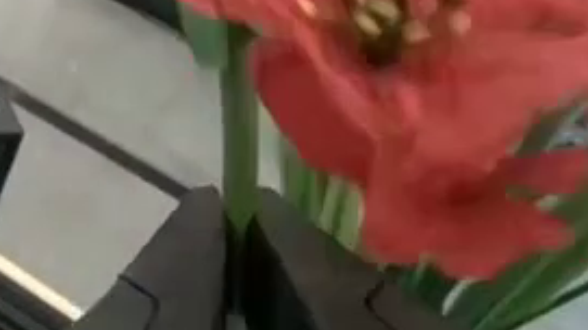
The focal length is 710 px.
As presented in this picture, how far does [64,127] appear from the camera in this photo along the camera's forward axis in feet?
6.353

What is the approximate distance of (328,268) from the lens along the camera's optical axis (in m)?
0.079

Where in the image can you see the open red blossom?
[398,11]

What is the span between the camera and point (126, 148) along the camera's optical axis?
200.6 centimetres

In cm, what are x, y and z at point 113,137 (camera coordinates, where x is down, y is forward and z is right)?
(-7.9, 201.9, -53.4)

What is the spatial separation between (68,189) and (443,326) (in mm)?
1790

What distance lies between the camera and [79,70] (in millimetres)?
2194

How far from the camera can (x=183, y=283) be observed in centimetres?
7.3

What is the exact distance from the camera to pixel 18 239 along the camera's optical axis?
5.078 ft

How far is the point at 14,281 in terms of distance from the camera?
331 mm

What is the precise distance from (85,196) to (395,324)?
70.45 inches

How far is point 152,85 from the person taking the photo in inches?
92.50

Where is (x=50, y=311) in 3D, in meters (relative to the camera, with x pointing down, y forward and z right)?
(0.072, 0.332, -0.118)

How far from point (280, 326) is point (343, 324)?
0.042 ft
